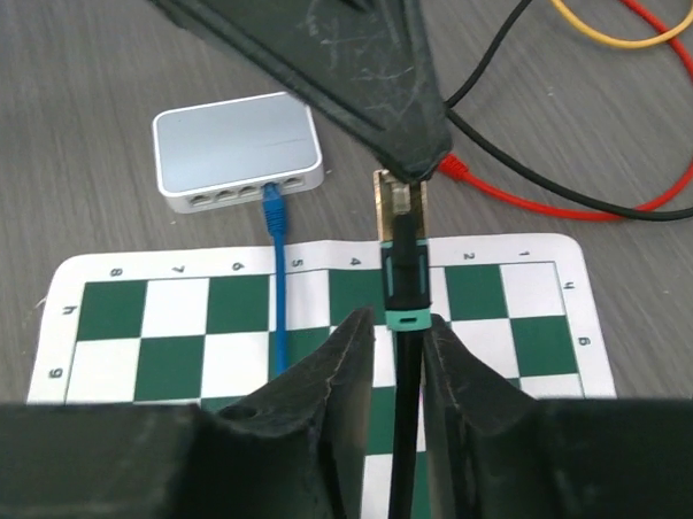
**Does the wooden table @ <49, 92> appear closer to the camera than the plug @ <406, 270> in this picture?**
No.

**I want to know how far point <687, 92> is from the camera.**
37.5cm, roughly.

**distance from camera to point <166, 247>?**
33.1cm or so.

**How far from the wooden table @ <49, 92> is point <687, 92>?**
approx 49.3cm

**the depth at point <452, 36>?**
Its depth is about 40.5cm.

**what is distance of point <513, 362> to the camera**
I'd say 29.0cm.

